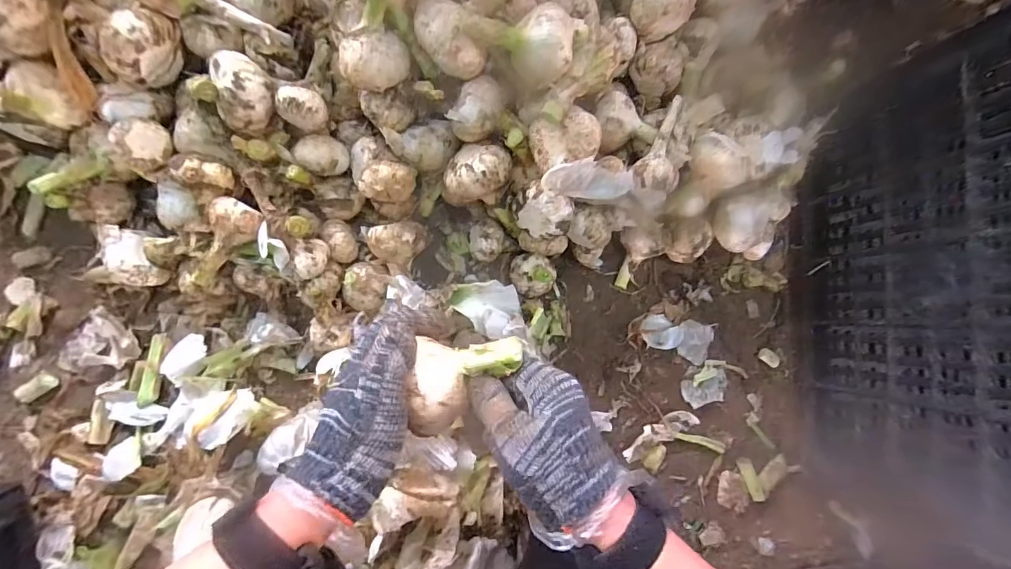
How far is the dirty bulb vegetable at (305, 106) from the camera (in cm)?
37.6
